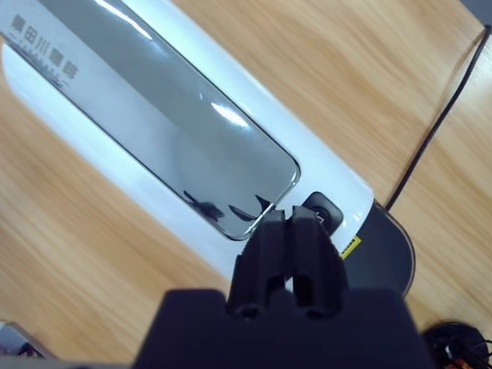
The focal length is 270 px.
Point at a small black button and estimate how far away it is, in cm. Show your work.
Pixel: (330, 216)
Edge pixels: (309, 196), (338, 225)
Size in the image = √((338 − 309)² + (225 − 196)²) = 41 px
Actual size ≈ 2.0 cm
Distance from the camera = focal length × actual size ÷ size in the image = 270 × 2.0 ÷ 41 = 13.2 cm
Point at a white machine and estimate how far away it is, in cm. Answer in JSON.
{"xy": [114, 68], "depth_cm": 12.3}
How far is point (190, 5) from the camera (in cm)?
32.7
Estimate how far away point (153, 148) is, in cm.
12.7
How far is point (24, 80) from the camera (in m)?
0.13
